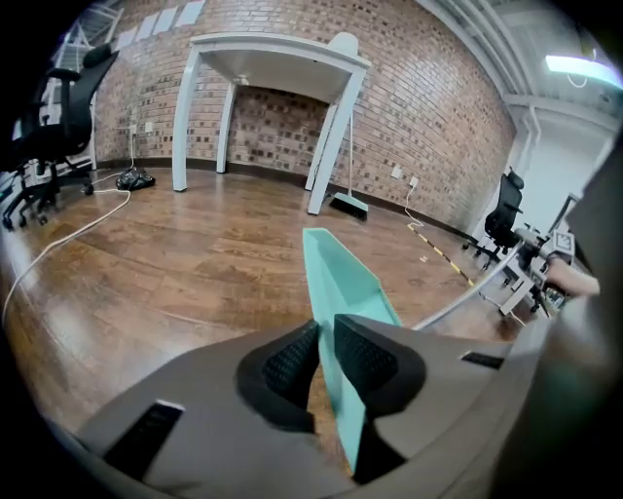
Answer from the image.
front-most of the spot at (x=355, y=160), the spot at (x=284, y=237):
The spot at (x=284, y=237)
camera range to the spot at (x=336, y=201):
90.5 cm
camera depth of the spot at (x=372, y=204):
134.6 cm
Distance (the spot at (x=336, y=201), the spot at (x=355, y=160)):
50.8 cm
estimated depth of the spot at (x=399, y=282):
46.5 cm
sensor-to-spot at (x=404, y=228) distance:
103.4 cm
